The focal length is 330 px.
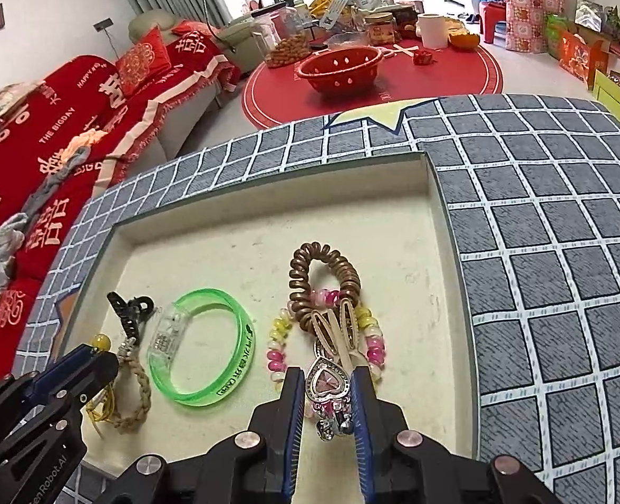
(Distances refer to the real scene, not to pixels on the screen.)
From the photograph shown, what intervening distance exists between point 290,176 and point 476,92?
510mm

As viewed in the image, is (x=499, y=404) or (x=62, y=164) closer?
(x=499, y=404)

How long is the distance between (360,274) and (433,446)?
13.3cm

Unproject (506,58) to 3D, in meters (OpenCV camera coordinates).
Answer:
(1.222, -1.310, 1.543)

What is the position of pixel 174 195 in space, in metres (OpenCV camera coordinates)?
(-0.151, -0.067, 0.340)

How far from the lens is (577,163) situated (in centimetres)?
19.5

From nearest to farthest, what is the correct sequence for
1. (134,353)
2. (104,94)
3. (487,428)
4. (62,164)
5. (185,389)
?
(487,428) < (185,389) < (134,353) < (62,164) < (104,94)

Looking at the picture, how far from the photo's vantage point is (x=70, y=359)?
15.4 cm

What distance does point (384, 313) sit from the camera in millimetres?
173

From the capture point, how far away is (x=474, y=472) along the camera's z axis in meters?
0.057

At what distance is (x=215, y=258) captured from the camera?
24.2 cm

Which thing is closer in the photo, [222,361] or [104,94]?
[222,361]

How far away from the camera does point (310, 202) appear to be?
237mm

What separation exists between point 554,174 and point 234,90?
232.8cm

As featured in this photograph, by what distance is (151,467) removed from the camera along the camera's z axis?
5.6cm

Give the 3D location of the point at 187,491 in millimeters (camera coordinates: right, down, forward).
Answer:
(-29, 53, 55)

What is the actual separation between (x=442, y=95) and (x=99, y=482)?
2.373 ft

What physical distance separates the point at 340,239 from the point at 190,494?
0.178 metres

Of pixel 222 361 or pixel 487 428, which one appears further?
pixel 222 361

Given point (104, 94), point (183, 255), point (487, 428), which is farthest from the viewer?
point (104, 94)

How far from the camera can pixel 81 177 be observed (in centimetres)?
93.5

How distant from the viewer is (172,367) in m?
0.191

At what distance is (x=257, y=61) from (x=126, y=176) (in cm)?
155.5
